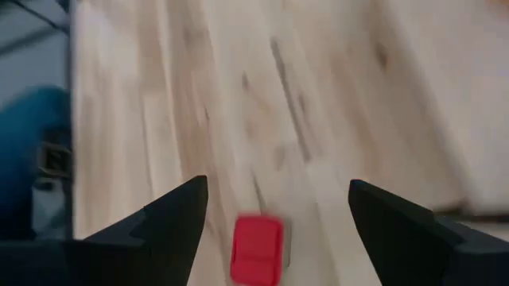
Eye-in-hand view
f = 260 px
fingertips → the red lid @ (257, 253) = 16cm
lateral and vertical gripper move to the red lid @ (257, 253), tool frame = left by 1cm / down by 12cm
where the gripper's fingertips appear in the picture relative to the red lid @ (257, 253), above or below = above
